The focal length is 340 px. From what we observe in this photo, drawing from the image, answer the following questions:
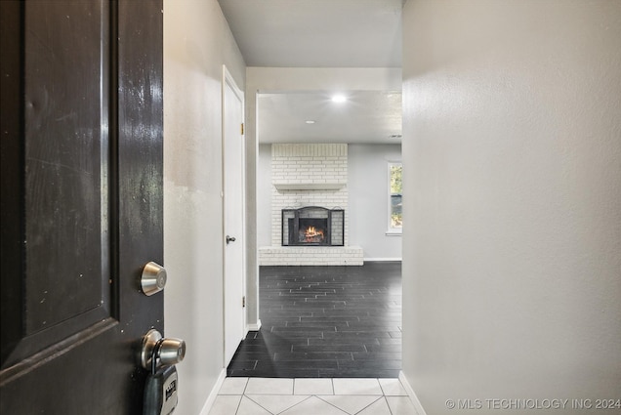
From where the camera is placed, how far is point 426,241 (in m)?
1.73

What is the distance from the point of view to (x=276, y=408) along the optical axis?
194 cm

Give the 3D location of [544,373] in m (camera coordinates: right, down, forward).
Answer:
(0.61, 0.44, 0.88)

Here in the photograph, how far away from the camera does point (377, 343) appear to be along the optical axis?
2840 millimetres

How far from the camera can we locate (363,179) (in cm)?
700

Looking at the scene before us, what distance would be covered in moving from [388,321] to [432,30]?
2.68 m

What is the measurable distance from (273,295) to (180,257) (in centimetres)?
308

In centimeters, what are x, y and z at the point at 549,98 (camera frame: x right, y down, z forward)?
(61, -28, 85)

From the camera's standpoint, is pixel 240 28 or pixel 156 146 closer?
pixel 156 146

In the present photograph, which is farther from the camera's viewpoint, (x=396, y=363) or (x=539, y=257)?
(x=396, y=363)

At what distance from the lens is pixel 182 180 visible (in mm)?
1519

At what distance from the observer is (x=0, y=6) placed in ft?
1.16

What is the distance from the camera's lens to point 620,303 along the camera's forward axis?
2.21 ft

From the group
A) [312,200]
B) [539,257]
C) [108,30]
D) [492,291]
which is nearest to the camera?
[108,30]

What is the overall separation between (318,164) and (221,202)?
4.76 meters

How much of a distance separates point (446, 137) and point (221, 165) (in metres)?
1.39

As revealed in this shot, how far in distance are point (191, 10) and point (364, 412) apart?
7.59 ft

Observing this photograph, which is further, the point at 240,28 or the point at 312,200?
the point at 312,200

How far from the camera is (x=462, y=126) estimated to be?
133cm

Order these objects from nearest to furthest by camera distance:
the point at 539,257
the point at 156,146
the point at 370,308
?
the point at 156,146, the point at 539,257, the point at 370,308

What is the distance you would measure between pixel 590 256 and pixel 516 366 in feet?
1.46

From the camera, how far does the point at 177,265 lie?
1.44 metres

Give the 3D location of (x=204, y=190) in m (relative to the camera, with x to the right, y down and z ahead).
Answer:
(-0.58, -0.09, 1.85)
